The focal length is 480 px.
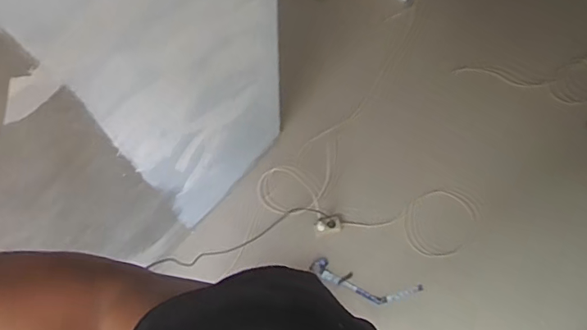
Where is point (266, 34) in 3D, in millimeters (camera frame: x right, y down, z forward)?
(-68, -334, 1239)

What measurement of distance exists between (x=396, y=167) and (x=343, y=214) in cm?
31.9

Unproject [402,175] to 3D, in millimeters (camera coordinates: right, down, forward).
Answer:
(456, 43, 2017)

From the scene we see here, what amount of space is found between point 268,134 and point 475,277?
0.969m

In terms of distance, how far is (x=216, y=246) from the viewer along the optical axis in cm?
182.6

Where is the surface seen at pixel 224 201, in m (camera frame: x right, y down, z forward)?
(-0.273, 0.144, 1.911)

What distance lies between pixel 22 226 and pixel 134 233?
1.775ft

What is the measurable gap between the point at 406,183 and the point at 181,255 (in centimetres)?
94.4

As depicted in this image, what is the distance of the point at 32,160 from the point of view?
0.826 meters

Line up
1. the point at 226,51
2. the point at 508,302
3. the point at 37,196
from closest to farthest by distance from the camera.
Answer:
the point at 37,196 → the point at 226,51 → the point at 508,302

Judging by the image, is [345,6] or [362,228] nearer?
[362,228]

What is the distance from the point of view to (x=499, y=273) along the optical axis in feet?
6.130

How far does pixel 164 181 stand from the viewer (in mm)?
1372

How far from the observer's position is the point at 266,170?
6.398 ft

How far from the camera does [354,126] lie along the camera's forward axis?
2.020 metres

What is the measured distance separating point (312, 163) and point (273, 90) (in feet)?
1.629

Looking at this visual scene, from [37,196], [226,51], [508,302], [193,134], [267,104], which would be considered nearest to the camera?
[37,196]

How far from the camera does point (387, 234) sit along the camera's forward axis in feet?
6.309

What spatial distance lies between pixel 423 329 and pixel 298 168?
2.582 ft

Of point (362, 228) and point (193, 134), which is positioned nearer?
point (193, 134)

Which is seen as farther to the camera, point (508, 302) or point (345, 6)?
point (345, 6)

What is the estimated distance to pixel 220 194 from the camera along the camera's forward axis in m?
1.839

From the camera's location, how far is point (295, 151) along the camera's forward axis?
1962 mm
